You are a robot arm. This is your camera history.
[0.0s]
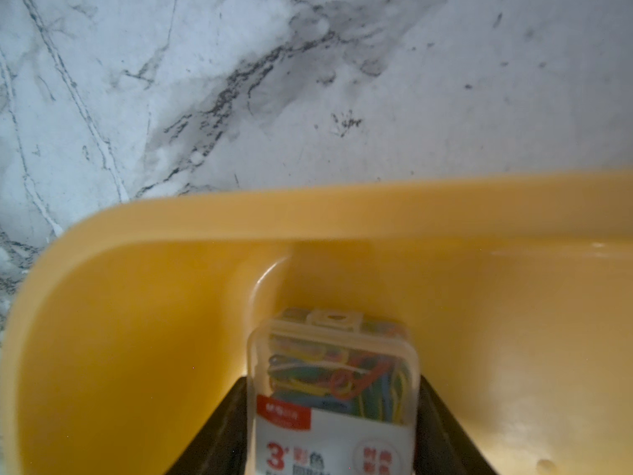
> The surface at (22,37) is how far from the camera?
Approximately 13.9 cm
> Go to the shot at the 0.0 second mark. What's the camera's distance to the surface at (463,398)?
Approximately 9.1 cm
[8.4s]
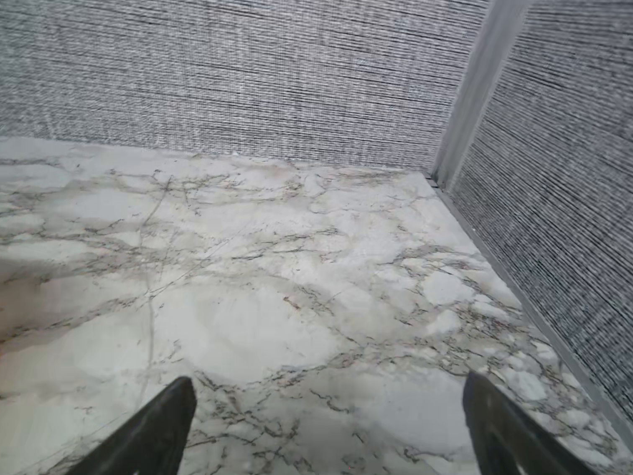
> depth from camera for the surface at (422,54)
Approximately 43.7 cm
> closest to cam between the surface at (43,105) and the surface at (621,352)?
The surface at (621,352)
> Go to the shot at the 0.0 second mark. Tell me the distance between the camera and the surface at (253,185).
Approximately 10.8 cm
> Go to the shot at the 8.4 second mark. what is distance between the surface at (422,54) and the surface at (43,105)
Approximately 57.6 cm
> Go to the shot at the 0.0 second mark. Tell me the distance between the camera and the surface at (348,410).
Approximately 7.5 cm
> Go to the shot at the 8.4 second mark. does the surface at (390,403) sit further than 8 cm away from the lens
Yes
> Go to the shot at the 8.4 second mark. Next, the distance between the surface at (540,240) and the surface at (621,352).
Approximately 13.4 cm
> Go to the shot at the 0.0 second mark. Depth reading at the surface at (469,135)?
Approximately 8.2 cm
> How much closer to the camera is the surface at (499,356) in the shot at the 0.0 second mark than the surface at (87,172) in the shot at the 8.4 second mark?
28.9 cm
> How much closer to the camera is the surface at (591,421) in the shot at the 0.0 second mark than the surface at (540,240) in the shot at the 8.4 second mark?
26.5 cm
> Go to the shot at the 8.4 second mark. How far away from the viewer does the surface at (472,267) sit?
Approximately 31.7 cm
